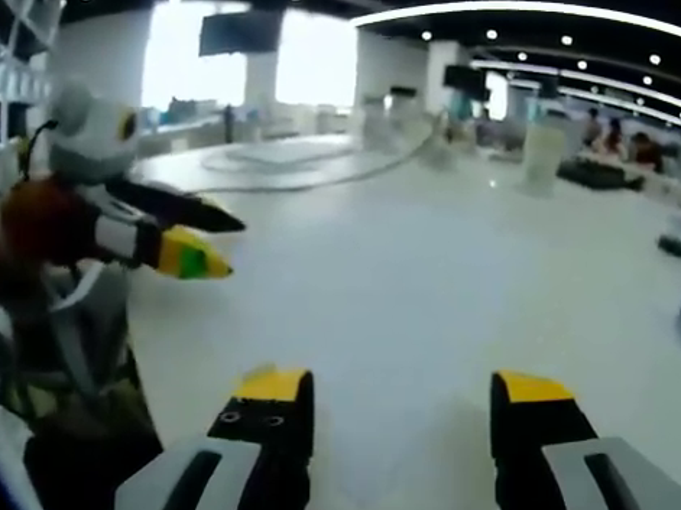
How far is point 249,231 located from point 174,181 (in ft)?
1.00

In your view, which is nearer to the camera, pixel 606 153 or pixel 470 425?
pixel 470 425

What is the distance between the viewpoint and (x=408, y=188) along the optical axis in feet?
1.50

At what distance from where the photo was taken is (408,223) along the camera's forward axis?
332mm

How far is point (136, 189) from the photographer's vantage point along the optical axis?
0.735 feet

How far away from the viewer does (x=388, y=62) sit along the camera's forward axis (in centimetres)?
497.3

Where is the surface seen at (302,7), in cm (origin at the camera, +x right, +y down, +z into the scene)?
(-83.3, -392.5, 377.6)

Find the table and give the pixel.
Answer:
[408,289]

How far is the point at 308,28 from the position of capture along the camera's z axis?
4010 millimetres

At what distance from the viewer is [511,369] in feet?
0.47

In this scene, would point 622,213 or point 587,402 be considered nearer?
point 587,402

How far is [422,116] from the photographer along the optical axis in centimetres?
70.9

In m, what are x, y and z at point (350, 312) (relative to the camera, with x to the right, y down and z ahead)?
(0.006, 0.037, 0.193)

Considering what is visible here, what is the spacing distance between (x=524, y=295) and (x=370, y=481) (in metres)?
0.18

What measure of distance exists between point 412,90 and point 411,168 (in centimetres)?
26.6

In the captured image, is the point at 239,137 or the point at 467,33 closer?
the point at 239,137

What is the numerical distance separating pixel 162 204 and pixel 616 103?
265.96 inches

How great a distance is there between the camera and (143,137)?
2.01 metres
